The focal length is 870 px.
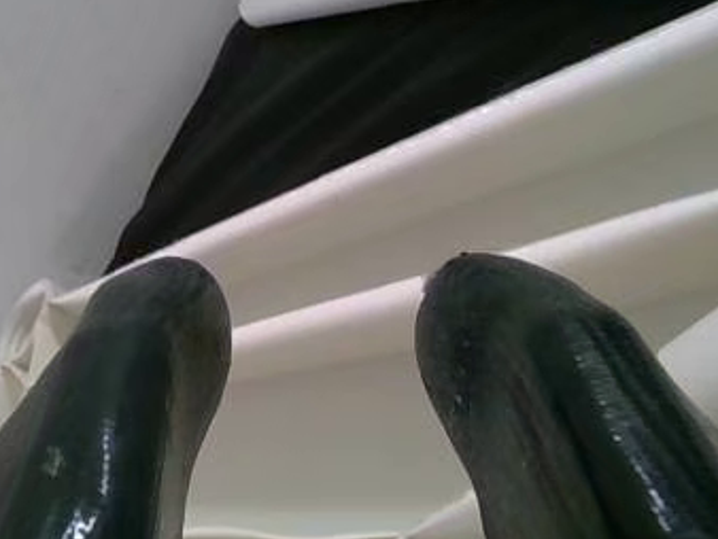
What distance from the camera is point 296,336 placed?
30.2 cm

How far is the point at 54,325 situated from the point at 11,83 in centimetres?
15.8

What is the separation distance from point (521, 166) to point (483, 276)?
184 mm

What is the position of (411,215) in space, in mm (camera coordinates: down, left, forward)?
(-19, -18, 301)

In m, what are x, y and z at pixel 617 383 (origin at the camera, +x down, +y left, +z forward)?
(0.009, -0.020, 0.069)

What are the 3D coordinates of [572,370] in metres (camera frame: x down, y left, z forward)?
(0.008, -0.017, 0.071)

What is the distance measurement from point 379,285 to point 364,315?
0.026 metres

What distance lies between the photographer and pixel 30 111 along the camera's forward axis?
0.518 meters

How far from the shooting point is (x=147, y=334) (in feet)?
0.243

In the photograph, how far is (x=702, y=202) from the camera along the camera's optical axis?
7.61 inches

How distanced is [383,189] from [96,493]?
25.0 centimetres

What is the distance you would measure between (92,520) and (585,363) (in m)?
0.039

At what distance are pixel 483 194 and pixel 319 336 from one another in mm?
72

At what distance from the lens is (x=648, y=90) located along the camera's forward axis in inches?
9.28

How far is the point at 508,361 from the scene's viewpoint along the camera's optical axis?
0.077 metres

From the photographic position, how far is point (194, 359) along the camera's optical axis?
3.22 inches

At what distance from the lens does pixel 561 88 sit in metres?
0.250

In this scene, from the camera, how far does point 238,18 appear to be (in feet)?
1.981
